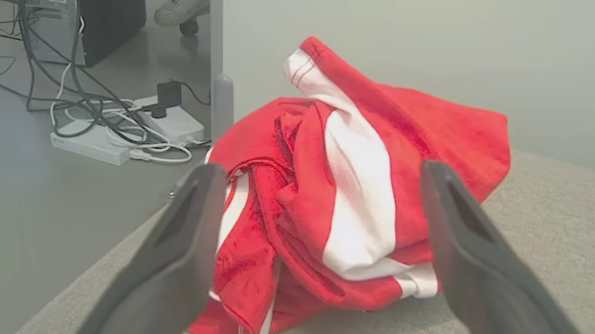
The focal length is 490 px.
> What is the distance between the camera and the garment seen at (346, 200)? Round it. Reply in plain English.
It's about 10 inches away.
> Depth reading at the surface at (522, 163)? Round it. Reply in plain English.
19 inches from the camera.
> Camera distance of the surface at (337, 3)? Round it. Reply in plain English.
31 inches, roughly.
